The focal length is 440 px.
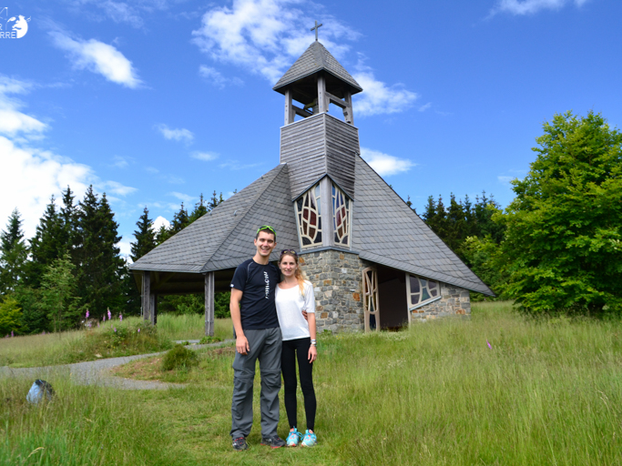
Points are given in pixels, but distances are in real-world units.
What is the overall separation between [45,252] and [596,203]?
31.8 metres

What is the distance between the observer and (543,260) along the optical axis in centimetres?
1173

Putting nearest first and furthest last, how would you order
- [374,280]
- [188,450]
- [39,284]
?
[188,450] < [374,280] < [39,284]

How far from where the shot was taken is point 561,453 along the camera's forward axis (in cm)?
301

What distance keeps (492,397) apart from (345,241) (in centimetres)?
1070

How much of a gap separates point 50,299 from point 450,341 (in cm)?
2204

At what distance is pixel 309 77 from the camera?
16751mm

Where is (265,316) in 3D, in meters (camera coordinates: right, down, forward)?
(-0.42, 0.76, 4.05)

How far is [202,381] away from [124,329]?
565cm

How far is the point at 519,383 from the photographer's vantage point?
4.63 metres

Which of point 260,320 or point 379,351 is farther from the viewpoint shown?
point 379,351

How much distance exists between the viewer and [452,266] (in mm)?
14759

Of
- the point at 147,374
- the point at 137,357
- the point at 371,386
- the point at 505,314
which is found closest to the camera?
the point at 371,386

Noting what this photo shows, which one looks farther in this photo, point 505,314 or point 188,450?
point 505,314

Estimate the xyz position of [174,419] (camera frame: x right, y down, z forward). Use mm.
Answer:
(-1594, 2174, 5168)

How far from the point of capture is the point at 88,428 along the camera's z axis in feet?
11.9

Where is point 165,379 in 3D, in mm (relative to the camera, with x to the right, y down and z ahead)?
(-2601, 2610, 7906)

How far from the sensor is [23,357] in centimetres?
1142

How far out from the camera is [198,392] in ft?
21.2

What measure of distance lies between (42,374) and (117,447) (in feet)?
8.05

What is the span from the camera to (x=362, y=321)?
14.7 meters

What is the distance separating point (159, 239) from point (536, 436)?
3223 cm
